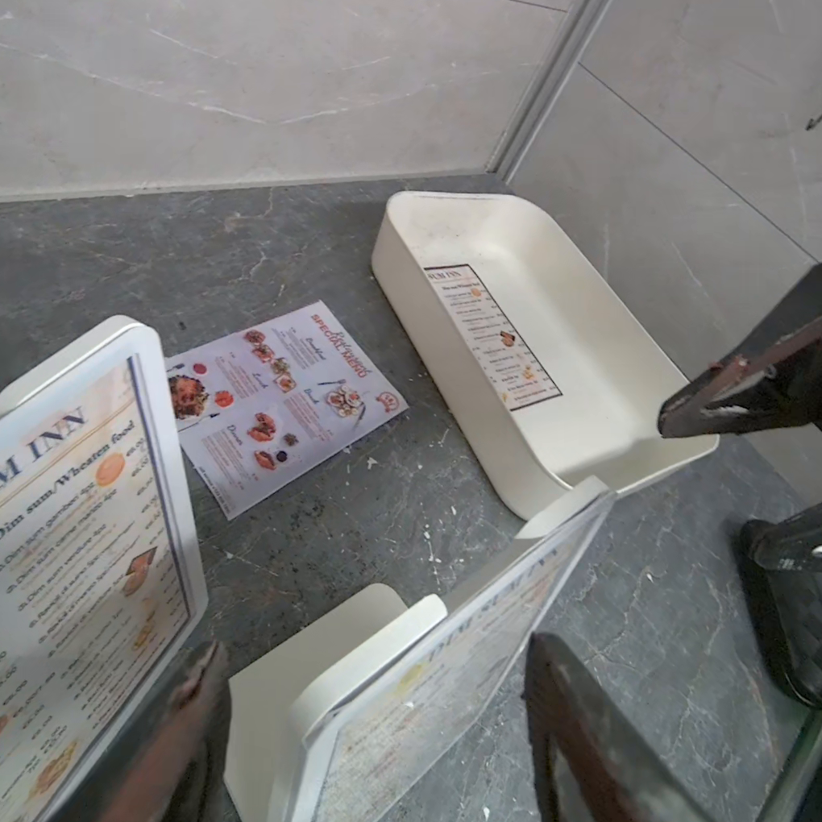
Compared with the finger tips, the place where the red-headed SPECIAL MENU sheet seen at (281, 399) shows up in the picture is higher.
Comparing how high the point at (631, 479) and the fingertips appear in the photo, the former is higher.
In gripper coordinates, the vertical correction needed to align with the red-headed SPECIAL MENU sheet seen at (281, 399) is 5.7in down.
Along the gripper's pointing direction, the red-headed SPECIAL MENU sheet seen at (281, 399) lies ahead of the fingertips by 13.5in.
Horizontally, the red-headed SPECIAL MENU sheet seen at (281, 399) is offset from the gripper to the left.
